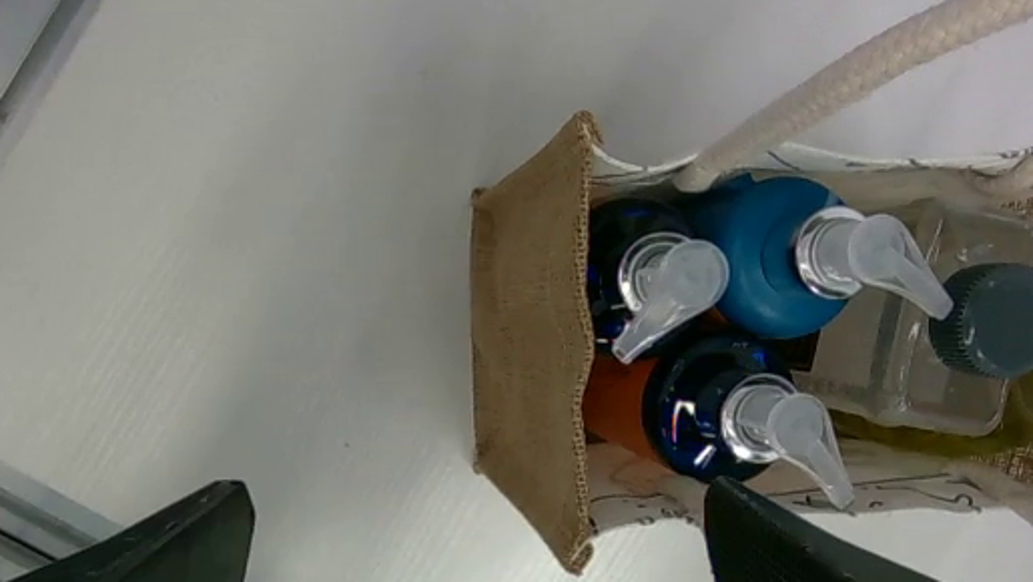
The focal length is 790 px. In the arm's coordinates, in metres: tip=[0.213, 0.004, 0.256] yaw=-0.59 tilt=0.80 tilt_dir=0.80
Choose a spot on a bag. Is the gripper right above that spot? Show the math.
Bag: at (578, 488)
Where the gripper would land: (385, 396)
Gap right in the image ≈ 0.049 m
Gap up in the image ≈ -0.017 m
Image right, in the arm's axes = (cos(yaw), sin(yaw)) = (cos(-0.59), sin(-0.59)) = (0.831, -0.556)
Image up, in the arm's axes = (-sin(yaw), cos(yaw)) = (0.556, 0.831)
Move = gap right × image right + gap up × image up = 0.049 × (0.831, -0.556) + (-0.017) × (0.556, 0.831) = (0.031, -0.041) m
New position = tip + move = (0.213, 0.004) + (0.031, -0.041) = (0.244, -0.037) m
Length of the move = √(0.031² + (-0.041)²) = 0.051 m
Lined up (within 0.02 m)? 0.051 ≥ 0.02, so no
